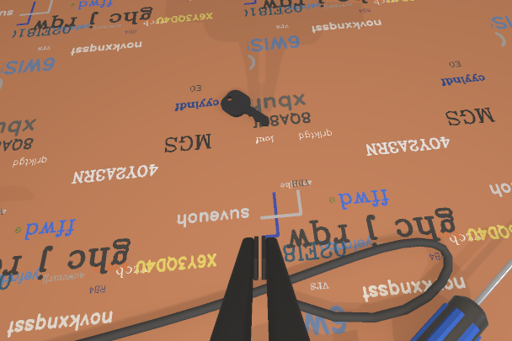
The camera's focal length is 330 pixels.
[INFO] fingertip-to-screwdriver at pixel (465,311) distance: 11.9 cm
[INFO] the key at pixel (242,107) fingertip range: 13.2 cm
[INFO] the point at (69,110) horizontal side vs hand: left
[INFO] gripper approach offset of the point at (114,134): 12.0 cm
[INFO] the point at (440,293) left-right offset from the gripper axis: right by 10.2 cm
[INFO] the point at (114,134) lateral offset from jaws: left by 10.6 cm
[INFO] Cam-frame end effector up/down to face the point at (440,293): down
